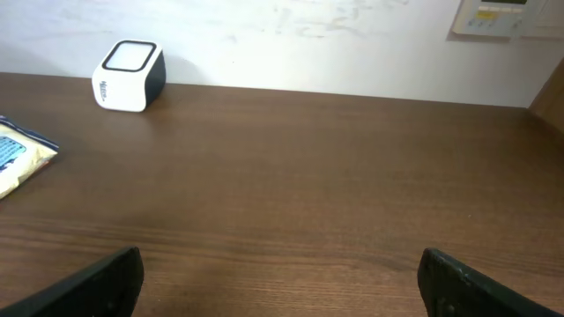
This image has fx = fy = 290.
the table at (x=335, y=177) distance from lens (cm) = 38.8
depth at the point at (x=173, y=116) (cm) = 49.2
distance the point at (x=173, y=116) to the table at (x=335, y=177) (cm) = 29.5
camera-nearest of the point at (x=495, y=184) and the point at (x=365, y=96) = point at (x=495, y=184)
measured depth of the point at (x=430, y=100) (cm) = 62.7
relative depth the point at (x=509, y=133) wrt the point at (x=336, y=158) (cm) = 10.9
depth of the point at (x=66, y=100) (cm) = 51.2
